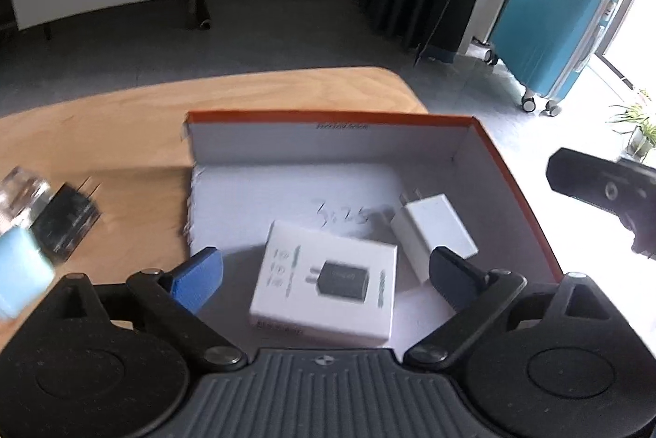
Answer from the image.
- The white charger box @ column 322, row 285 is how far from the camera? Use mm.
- 177 mm
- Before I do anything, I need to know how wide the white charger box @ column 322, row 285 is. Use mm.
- 73 mm
